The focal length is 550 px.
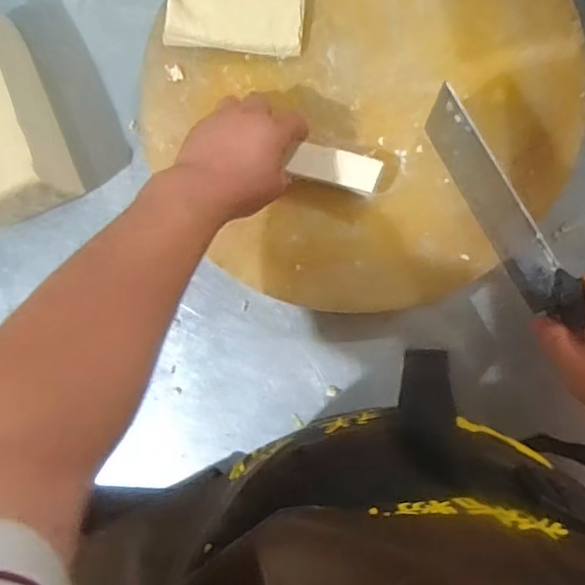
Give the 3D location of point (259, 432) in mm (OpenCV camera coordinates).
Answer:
(-31, 132, 520)

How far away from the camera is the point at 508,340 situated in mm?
502

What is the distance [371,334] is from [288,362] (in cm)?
8.3

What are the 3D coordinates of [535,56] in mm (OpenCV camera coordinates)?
(209, -203, 483)

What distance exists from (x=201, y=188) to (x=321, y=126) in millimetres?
178

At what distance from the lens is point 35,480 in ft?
0.86

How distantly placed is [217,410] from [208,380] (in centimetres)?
3.0

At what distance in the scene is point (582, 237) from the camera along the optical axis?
51.0 centimetres

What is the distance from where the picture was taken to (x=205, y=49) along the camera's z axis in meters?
0.52

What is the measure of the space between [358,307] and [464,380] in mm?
122

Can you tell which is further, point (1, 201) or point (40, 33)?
point (40, 33)

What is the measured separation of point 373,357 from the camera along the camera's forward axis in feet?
1.69

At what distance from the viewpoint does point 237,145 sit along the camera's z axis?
0.40m

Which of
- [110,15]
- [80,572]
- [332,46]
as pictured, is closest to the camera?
[80,572]

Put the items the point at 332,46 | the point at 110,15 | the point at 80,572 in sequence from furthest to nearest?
the point at 110,15
the point at 332,46
the point at 80,572

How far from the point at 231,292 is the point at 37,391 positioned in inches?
10.72

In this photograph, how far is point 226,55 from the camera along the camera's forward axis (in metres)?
0.52

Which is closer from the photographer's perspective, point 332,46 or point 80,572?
point 80,572

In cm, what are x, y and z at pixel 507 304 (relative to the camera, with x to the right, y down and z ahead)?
(19.2, 1.1, 50.2)

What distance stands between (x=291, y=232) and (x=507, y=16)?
26.6cm

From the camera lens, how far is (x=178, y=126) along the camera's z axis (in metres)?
0.52

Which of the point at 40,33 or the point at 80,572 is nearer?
the point at 80,572

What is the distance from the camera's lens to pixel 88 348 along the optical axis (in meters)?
0.30
